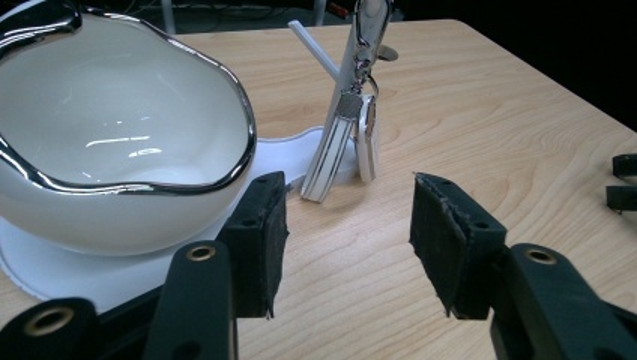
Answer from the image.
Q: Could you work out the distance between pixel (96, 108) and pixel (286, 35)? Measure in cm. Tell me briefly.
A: The straight-line distance between pixel (96, 108) and pixel (286, 35) is 30.3 cm.
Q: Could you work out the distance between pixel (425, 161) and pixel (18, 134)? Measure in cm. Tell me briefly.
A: The straight-line distance between pixel (425, 161) and pixel (18, 134) is 30.3 cm.
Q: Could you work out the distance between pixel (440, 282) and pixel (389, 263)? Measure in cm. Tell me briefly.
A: The straight-line distance between pixel (440, 282) and pixel (389, 263) is 15.8 cm.
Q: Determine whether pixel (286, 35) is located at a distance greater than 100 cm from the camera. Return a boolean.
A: False
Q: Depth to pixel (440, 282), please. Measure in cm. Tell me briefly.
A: Looking through the camera, pixel (440, 282) is about 8.6 cm away.
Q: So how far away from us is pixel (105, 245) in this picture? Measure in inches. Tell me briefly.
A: The distance from the camera to pixel (105, 245) is 6.1 in.
